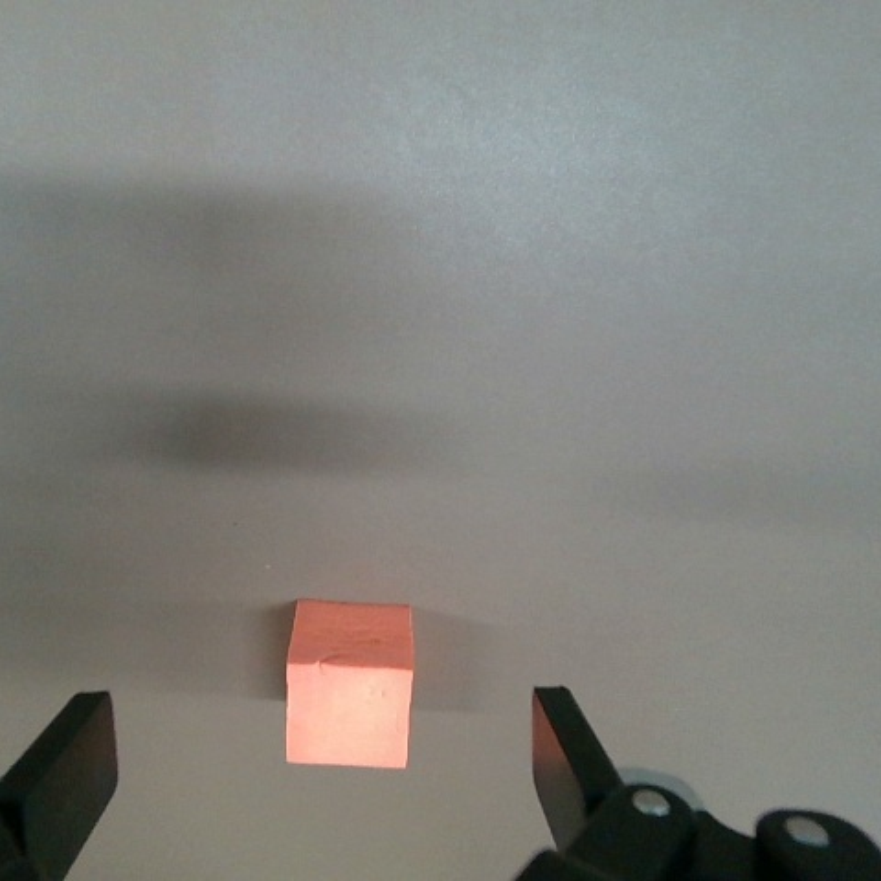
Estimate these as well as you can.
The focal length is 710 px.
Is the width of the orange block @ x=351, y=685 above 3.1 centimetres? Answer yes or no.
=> yes
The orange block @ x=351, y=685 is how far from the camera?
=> Around 34 centimetres.
